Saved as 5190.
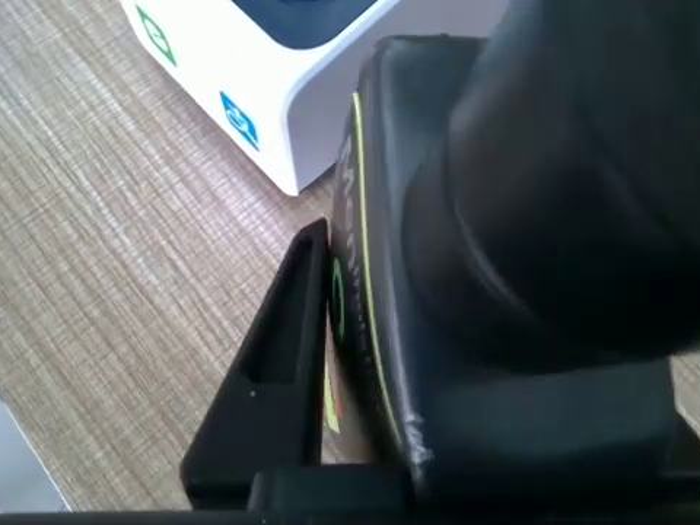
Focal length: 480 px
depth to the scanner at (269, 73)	121 mm
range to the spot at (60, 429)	152 mm
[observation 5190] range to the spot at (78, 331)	160 mm
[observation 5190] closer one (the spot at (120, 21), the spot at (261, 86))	the spot at (261, 86)
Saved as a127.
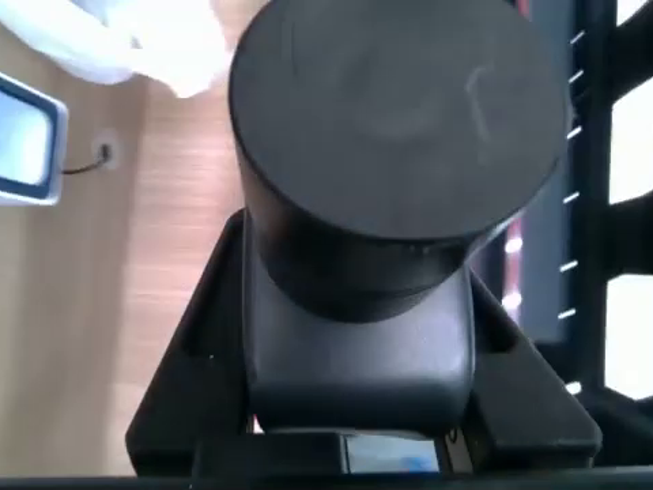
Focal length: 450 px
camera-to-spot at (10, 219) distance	399 mm
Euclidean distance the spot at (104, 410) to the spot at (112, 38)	475 mm
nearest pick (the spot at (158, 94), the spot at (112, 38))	the spot at (112, 38)
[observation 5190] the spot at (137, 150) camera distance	176 mm
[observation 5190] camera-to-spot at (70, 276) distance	165 mm
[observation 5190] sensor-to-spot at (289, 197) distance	171 mm
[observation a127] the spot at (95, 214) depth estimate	532 mm
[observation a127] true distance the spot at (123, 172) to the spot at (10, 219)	198 mm
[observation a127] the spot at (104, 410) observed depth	586 mm
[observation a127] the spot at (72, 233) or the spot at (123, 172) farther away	the spot at (123, 172)
